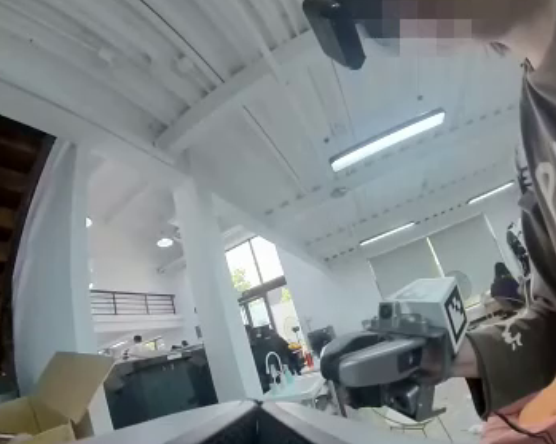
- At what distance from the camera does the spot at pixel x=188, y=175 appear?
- It's roughly 1.977 metres from the lens.
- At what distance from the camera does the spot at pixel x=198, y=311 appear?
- It's roughly 1.538 metres from the lens.
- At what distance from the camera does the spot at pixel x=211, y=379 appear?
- It's roughly 1.457 metres from the lens.
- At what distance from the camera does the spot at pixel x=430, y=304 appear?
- It's roughly 0.231 metres from the lens.
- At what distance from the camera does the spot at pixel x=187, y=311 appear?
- It's roughly 4.618 metres from the lens.
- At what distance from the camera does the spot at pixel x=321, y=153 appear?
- It's roughly 2.309 metres from the lens.
